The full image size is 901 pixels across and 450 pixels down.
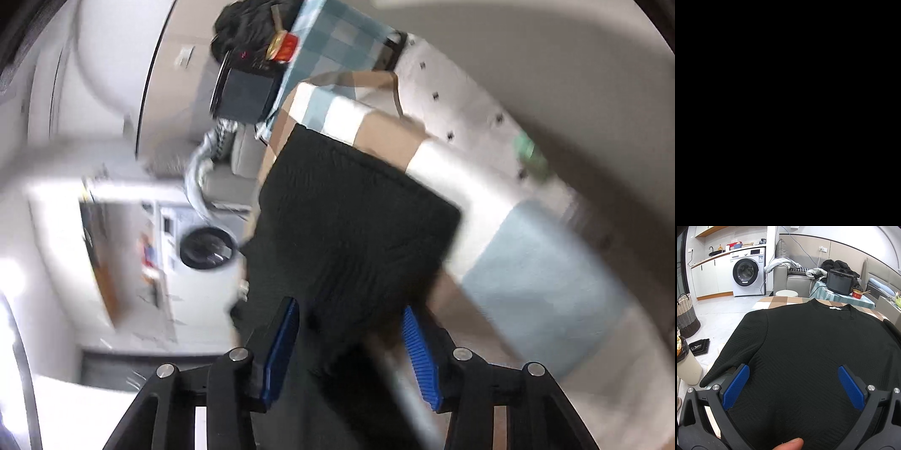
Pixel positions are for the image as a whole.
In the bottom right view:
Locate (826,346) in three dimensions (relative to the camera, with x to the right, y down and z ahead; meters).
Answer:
(0.091, 0.020, 0.245)

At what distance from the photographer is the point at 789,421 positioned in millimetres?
124

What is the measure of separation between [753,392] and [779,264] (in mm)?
1550

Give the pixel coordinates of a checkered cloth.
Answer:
[779, 302]

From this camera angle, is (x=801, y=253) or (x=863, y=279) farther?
(x=863, y=279)

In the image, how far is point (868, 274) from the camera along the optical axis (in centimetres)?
186.7

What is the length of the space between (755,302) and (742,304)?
8.18 inches

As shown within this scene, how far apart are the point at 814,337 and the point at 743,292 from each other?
1.90m

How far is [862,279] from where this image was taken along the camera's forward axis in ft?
6.85

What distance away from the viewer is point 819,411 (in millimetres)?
136

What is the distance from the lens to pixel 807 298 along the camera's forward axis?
1.584 feet

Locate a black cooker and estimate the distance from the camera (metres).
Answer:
(839,281), 0.814 metres

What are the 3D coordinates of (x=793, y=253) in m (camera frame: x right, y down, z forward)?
(0.084, -1.739, 1.687)

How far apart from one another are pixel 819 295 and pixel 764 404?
116.2 cm

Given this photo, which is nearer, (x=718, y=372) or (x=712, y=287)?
(x=718, y=372)

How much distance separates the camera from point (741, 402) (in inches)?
5.48

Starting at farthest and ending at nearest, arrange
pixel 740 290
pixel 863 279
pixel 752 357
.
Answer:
pixel 863 279 → pixel 740 290 → pixel 752 357

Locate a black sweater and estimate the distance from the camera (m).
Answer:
(814, 346), 0.242 m

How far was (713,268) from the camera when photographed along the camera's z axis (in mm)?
1405

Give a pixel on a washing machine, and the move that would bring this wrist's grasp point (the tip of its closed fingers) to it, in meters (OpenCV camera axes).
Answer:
[746, 276], offset (-0.752, -1.101, 1.404)

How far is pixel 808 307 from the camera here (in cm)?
38.3
